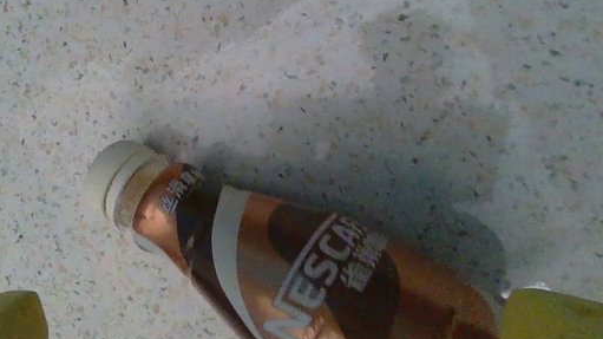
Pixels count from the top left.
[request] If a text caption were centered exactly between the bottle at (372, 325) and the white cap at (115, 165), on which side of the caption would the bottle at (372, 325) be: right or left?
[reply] right
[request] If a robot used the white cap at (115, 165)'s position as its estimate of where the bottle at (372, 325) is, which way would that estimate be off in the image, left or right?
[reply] left
